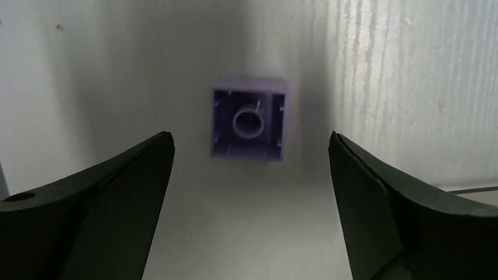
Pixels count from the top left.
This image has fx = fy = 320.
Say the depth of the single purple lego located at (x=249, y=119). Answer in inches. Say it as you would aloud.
five inches
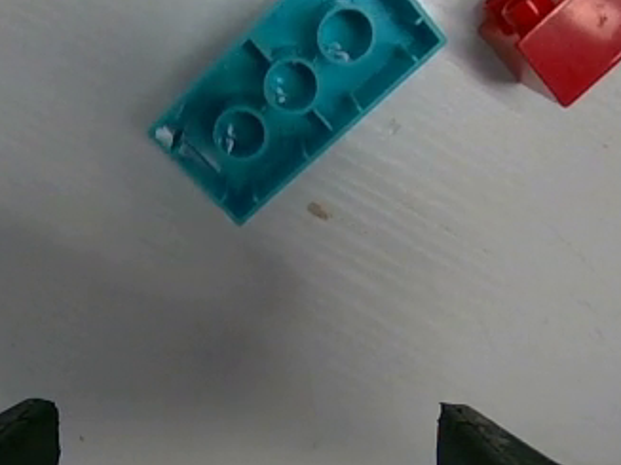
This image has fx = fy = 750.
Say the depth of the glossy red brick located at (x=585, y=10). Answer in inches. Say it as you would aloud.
six inches
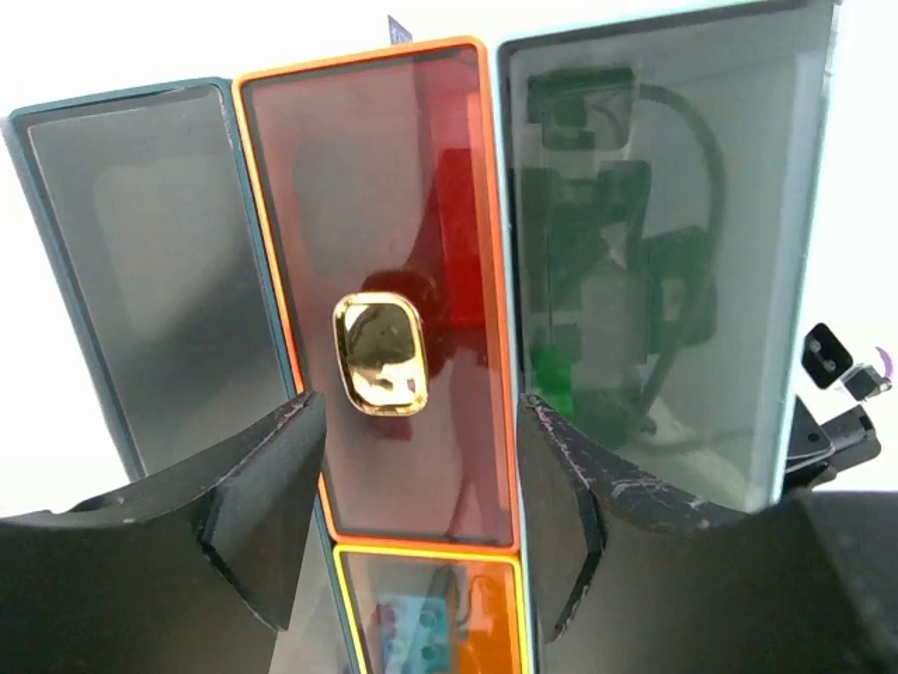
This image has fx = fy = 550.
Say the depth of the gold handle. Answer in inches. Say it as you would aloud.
six inches
